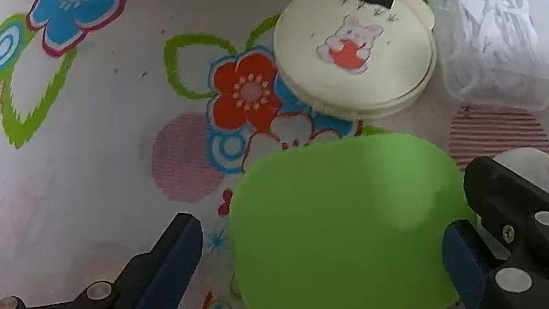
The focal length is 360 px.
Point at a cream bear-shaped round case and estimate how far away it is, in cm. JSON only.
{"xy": [352, 50], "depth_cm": 15.3}
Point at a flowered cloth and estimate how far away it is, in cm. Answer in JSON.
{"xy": [75, 102], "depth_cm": 14.5}
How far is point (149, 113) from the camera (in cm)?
14.5
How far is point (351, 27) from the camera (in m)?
0.159
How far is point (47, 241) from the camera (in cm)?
11.6
